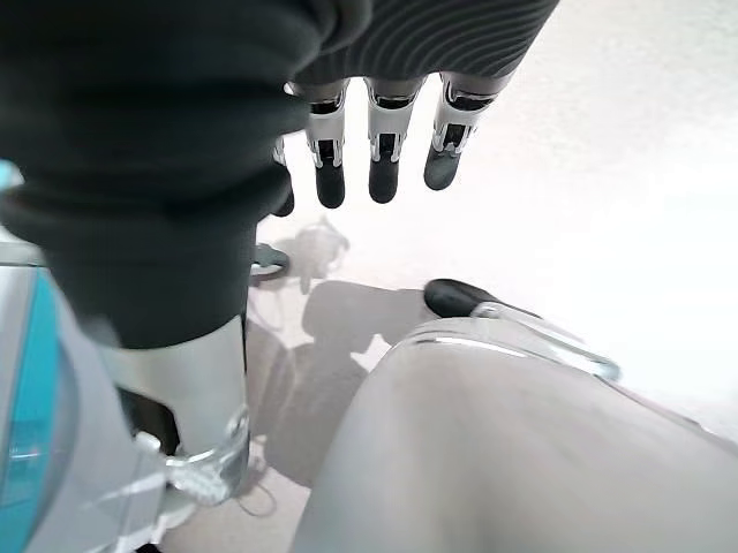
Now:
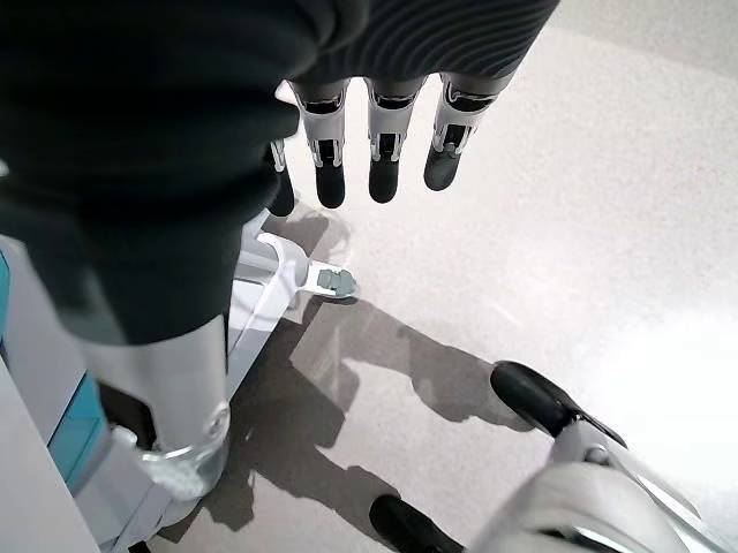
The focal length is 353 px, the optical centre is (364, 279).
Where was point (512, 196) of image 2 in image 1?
hidden
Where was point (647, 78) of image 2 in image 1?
out of view
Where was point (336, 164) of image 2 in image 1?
on the gripper
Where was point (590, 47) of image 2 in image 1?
out of view
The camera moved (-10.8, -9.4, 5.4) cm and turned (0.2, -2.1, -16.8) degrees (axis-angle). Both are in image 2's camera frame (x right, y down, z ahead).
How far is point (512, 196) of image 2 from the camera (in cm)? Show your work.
Same point in image 1: hidden, so can't triangulate
Depth ≈ 63.3 cm
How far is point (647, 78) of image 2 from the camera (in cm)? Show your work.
Same point in image 1: out of view, so can't triangulate
Depth ≈ 57.8 cm
